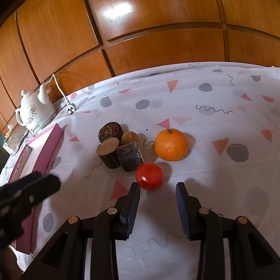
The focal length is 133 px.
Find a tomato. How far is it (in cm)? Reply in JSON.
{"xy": [149, 177], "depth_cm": 12.8}
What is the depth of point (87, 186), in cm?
15.5
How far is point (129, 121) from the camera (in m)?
0.23
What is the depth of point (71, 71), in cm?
35.6
